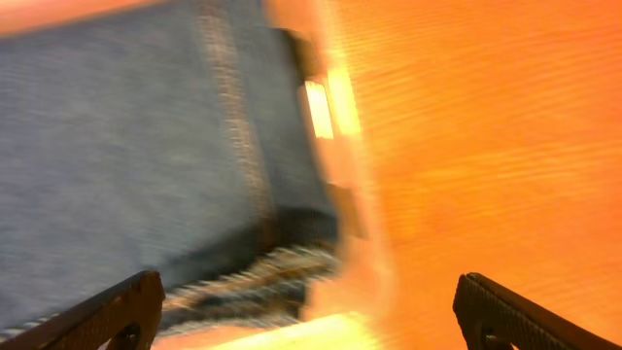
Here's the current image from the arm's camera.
Query: Given the spot at pixel (99, 327) and the spot at pixel (428, 255), return the one closer to the camera.
Result: The spot at pixel (99, 327) is closest.
Query: From where this photo was taken, how far away is the spot at pixel (405, 83)?
Result: Around 0.252 m.
Query: Where along the depth axis is the spot at pixel (403, 139), counting from the camera?
Result: 0.251 m.
Query: Given 0.03 m, is the spot at pixel (97, 307) nearer the camera than that? Answer yes or no.
Result: no
Query: At what distance from the camera does the spot at pixel (385, 122) appear?
Result: I'd say 0.250 m.
Query: The spot at pixel (477, 79) is how far from the camera?
Result: 0.255 m from the camera.
